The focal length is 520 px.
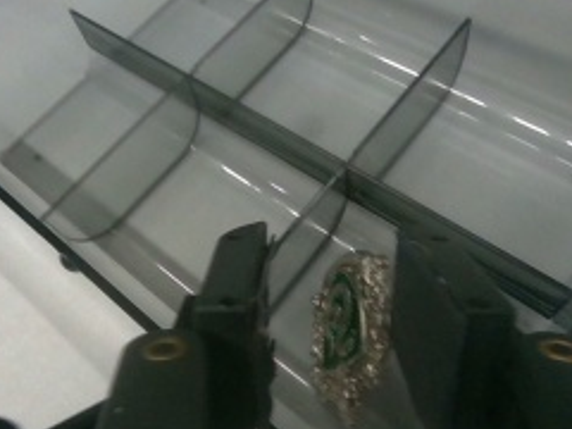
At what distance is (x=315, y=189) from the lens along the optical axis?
0.157 metres

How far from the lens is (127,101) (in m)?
0.191

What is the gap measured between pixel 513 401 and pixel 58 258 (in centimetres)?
14.3

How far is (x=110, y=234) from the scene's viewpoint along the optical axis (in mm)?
163

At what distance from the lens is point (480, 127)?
0.523 feet

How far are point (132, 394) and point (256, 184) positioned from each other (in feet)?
0.353

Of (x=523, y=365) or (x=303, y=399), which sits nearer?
(x=523, y=365)

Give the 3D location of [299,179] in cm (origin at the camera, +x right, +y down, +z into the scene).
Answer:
(0.4, -1.0, 15.9)

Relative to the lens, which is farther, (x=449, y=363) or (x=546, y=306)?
(x=546, y=306)

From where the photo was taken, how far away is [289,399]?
131 mm

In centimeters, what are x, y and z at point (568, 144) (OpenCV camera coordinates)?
(8.2, -2.0, 15.2)

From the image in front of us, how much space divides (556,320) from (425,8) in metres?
0.119

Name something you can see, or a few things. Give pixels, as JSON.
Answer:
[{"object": "oval green-and-silver brooch", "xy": [351, 325]}, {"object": "clear smoky plastic compartment box", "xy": [134, 86]}]

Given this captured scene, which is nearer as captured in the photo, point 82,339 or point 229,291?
point 229,291

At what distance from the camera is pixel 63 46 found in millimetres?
213

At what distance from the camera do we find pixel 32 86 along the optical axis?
20.5 cm

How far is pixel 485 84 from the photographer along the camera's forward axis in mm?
167
